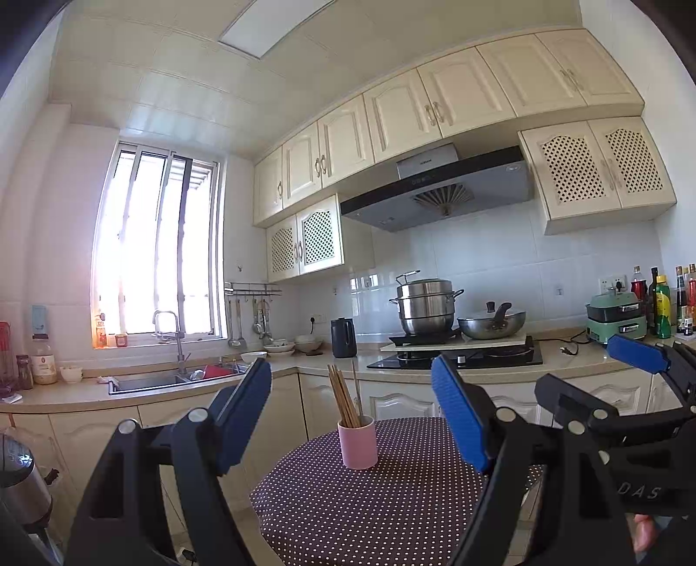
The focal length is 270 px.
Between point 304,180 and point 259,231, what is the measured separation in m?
0.622

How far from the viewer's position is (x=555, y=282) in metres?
1.058

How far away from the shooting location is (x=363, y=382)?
1.113m

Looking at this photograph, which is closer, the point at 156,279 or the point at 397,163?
the point at 397,163

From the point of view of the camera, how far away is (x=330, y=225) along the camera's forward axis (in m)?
1.578

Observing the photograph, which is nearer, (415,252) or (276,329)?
(415,252)

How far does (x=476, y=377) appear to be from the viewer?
0.817 metres

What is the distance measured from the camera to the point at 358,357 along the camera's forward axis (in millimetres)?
1480

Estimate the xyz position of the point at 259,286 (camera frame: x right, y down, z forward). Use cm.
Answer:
(-67.0, -3.2, 189.9)

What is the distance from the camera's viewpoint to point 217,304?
1.681m

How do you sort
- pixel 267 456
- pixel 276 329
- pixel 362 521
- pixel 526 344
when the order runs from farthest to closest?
pixel 276 329 → pixel 267 456 → pixel 526 344 → pixel 362 521

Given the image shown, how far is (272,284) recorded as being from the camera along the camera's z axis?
6.497 feet

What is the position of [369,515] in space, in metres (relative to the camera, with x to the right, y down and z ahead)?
(0.034, 0.377, 0.331)

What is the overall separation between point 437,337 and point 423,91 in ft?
4.003

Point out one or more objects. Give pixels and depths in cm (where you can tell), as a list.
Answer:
- sink (148, 383)
- dark polka-dot cloth (369, 504): 36.3 cm
- steel kettle (21, 483)
- pink cup (358, 441): 49.7 cm

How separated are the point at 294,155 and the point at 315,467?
177.2cm

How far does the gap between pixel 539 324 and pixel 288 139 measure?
1.994 metres

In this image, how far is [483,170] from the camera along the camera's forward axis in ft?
2.823
